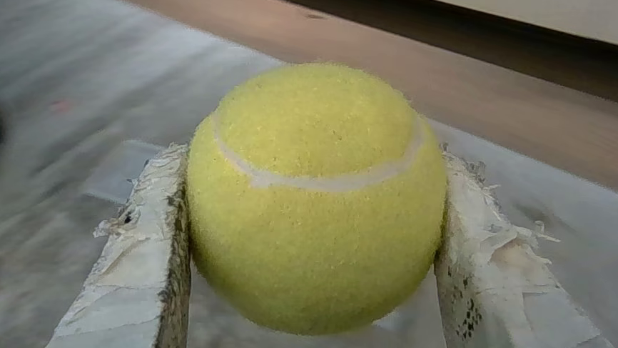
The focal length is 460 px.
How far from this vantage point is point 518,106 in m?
1.185

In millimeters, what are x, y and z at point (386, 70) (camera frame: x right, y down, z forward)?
(212, -286, 1322)

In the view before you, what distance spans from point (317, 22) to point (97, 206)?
928 millimetres

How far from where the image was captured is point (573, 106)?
117.6cm

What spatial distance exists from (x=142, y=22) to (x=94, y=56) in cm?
23.5

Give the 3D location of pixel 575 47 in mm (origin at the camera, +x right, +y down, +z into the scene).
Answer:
(733, -348, 1351)

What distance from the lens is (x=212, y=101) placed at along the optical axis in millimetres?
1254

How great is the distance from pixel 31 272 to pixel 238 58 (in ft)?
2.723

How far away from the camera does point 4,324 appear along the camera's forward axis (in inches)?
31.70

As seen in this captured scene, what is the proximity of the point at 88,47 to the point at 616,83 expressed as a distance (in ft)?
5.047

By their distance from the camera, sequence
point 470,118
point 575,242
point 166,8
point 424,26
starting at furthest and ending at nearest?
point 166,8 → point 424,26 → point 470,118 → point 575,242

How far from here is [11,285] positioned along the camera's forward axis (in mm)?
862

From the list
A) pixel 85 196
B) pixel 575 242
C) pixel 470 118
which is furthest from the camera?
pixel 470 118

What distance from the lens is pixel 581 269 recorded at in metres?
0.855

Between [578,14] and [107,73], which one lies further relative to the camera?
[107,73]

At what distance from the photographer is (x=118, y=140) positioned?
3.792ft

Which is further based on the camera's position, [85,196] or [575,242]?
[85,196]

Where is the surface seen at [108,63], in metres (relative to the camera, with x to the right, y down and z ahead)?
(-0.634, -0.348, 1.417)

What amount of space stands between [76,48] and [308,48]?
78.1 cm

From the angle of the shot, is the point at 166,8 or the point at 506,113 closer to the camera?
the point at 506,113

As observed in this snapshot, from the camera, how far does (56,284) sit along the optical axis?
0.863m

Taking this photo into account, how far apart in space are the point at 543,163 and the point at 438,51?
488mm

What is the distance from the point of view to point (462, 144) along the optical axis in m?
1.083
